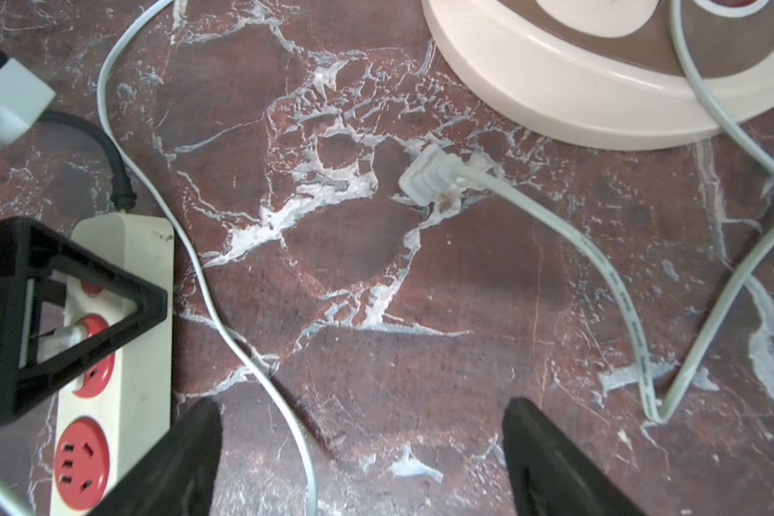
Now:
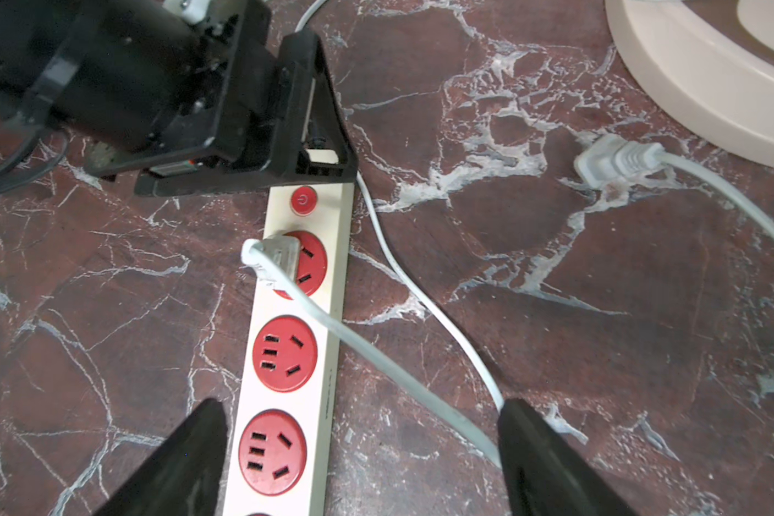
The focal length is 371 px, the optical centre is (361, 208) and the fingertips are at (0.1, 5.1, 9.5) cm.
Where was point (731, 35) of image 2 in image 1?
[530, 17]
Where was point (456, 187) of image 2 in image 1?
[289, 224]
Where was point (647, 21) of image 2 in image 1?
[451, 12]
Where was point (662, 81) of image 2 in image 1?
[474, 75]
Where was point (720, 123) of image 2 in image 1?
[534, 113]
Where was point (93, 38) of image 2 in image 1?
out of view
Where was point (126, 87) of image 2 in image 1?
out of view
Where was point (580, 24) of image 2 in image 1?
[398, 21]
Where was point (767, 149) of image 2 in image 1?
[582, 133]
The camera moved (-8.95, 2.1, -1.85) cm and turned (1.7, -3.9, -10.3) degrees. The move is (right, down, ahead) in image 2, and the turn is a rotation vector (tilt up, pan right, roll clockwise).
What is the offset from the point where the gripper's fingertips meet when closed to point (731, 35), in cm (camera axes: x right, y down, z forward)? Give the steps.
Match in image 1: (530, 17)
Lens distortion: small
Without the rotation = (530, 17) rotated by (-1.7, 3.9, 10.3) degrees = (591, 60)
Shift in x = 591 − 731 = -140 px
Pixels from centre = 591 − 361 = 230 px
Depth = (focal length × move right − pixels from centre × move ahead) ÷ shift = (371 × (-8.95) − 230 × (-1.85)) ÷ (-140) = (-3320.45 − (-425.5)) ÷ (-140) = -2894.95 ÷ (-140) = 20.7 cm
Right of the camera ≈ 20.8 cm
Down from the camera ≈ -9.0 cm
From the fingertips = (right, down, depth) − fingertips = (20.8, -9.0, 20.7) − (0.1, 5.1, 9.5) = (20.7, -14.1, 11.2) cm
Between the fingers? no
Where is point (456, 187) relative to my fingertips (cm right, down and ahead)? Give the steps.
Match in image 1: (289, 224)
Lens distortion: small
Without the rotation = (289, 224) rotated by (-1.7, 3.9, 10.3) degrees = (312, 224)
Shift in x = 312 − 456 = -144 px
Pixels from centre = 312 − 361 = -49 px
Depth = (focal length × move right − pixels from centre × move ahead) ÷ shift = (371 × (-8.95) − (-49) × (-1.85)) ÷ (-144) = (-3320.45 − 90.65) ÷ (-144) = -3411.1 ÷ (-144) = 23.7 cm
Right of the camera = (x − centre x) × depth ÷ focal length = (456 − 361) × 23.7 ÷ 371 = 6.1 cm
Down from the camera = (y − centre y) × depth ÷ focal length = (187 − 208) × 23.7 ÷ 371 = -1.3 cm
From the fingertips = (right, down, depth) − fingertips = (6.1, -1.3, 23.7) − (0.1, 5.1, 9.5) = (6.0, -6.4, 14.2) cm
Between the fingers? no
